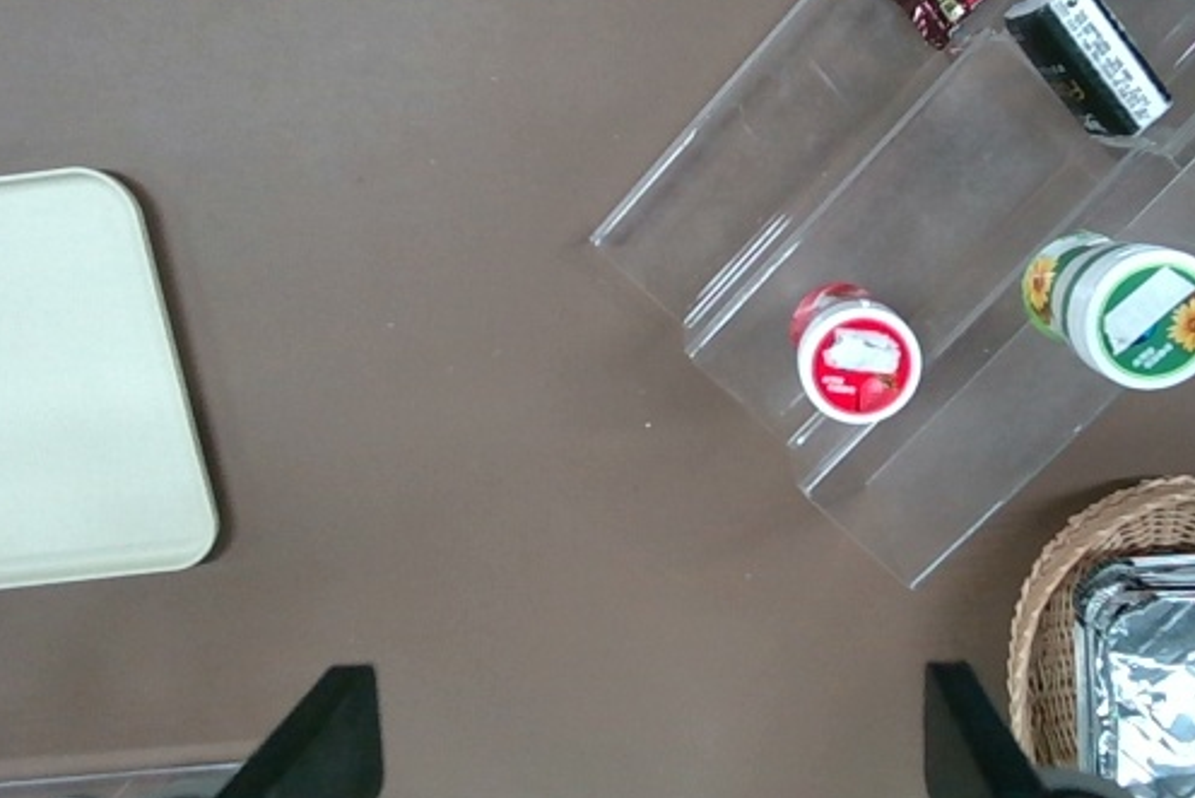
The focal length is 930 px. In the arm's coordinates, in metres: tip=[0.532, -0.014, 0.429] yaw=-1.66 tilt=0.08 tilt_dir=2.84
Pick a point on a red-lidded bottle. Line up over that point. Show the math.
Red-lidded bottle: at (856, 355)
Where the gripper would land: (713, 294)
Gap right in the image ≈ 0.068 m
Gap up in the image ≈ -0.005 m
Image right, in the arm's axes = (cos(yaw), sin(yaw)) = (cos(-1.66), sin(-1.66)) = (-0.089, -0.996)
Image up, in the arm's axes = (-sin(yaw), cos(yaw)) = (0.996, -0.089)
Move = gap right * image right + gap up * image up = 0.068 * (-0.089, -0.996) + (-0.005) * (0.996, -0.089) = (-0.011, -0.067) m
Target = tip + move = (0.532, -0.014) + (-0.011, -0.067) = (0.521, -0.081) m
Length of the move = sqrt((-0.011)^2 + (-0.067)^2) = 0.068 m
Lined up already (within 0.02 m)? 0.068 >= 0.02, so no
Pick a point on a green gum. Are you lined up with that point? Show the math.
Green gum: at (1133, 309)
Where the gripper would land: (713, 294)
Gap right in the image ≈ 0.163 m
Gap up in the image ≈ 0.025 m
Image right, in the arm's axes = (cos(yaw), sin(yaw)) = (cos(-1.66), sin(-1.66)) = (-0.089, -0.996)
Image up, in the arm's axes = (-sin(yaw), cos(yaw)) = (0.996, -0.089)
Move = gap right * image right + gap up * image up = 0.163 * (-0.089, -0.996) + 0.025 * (0.996, -0.089) = (0.010, -0.165) m
Target = tip + move = (0.532, -0.014) + (0.010, -0.165) = (0.542, -0.179) m
Length of the move = sqrt(0.010^2 + (-0.165)^2) = 0.165 m
Lined up (within 0.02 m)? 0.165 >= 0.02, so no
